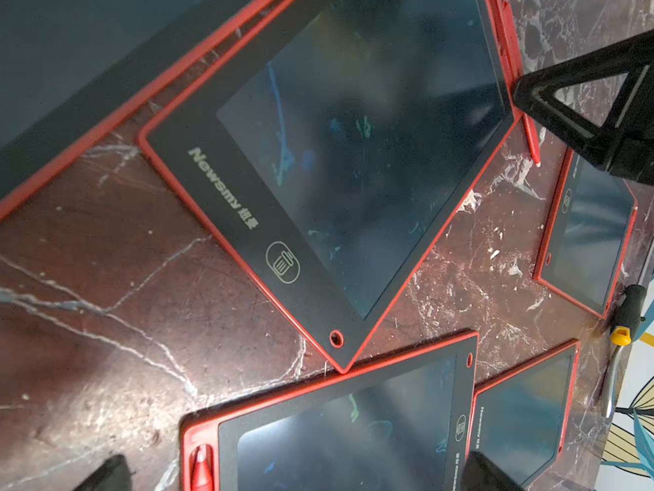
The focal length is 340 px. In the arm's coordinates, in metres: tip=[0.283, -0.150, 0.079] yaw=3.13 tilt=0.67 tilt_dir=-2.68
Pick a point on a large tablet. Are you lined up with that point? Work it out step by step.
Large tablet: at (324, 148)
Going straight down, the gripper lands at: (212, 379)
Offset right in the image ≈ 0.055 m
Offset up in the image ≈ 0.093 m
Image right, in the arm's axes = (cos(yaw), sin(yaw)) = (cos(3.13), sin(3.13)) = (-1.000, 0.012)
Image up, in the arm's axes = (-sin(yaw), cos(yaw)) = (-0.012, -1.000)
Move = offset right × image right + offset up × image up = 0.055 × (-1.000, 0.012) + 0.093 × (-0.012, -1.000) = (-0.056, -0.092) m
New position = tip + move = (0.283, -0.150) + (-0.056, -0.092) = (0.227, -0.242) m
Distance to move = √((-0.056)² + (-0.092)²) = 0.108 m
Lined up (within 0.02 m)? 0.108 ≥ 0.02, so no
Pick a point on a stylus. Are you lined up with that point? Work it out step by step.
Stylus: at (201, 487)
Going straight down, the gripper lands at: (212, 379)
Offset right in the image ≈ -0.008 m
Offset up in the image ≈ -0.044 m
Image right, in the arm's axes = (cos(yaw), sin(yaw)) = (cos(3.13), sin(3.13)) = (-1.000, 0.012)
Image up, in the arm's axes = (-sin(yaw), cos(yaw)) = (-0.012, -1.000)
Move = offset right × image right + offset up × image up = -0.008 × (-1.000, 0.012) + (-0.044) × (-0.012, -1.000) = (0.009, 0.044) m
New position = tip + move = (0.283, -0.150) + (0.009, 0.044) = (0.292, -0.106) m
Distance to move = √(0.009² + 0.044²) = 0.045 m
Lined up (within 0.02 m)? 0.045 ≥ 0.02, so no
